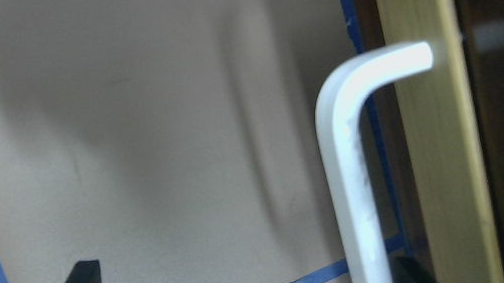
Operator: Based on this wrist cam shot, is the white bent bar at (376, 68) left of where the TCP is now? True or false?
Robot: false
